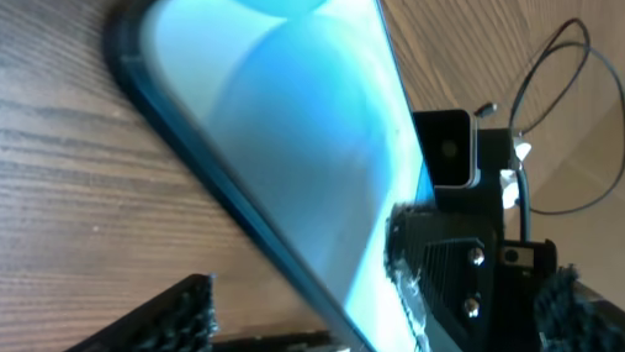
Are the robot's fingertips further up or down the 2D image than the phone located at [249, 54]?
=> down
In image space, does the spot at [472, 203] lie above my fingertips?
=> yes
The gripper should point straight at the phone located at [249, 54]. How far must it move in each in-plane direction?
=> 1.9 centimetres to the left; 5.8 centimetres up
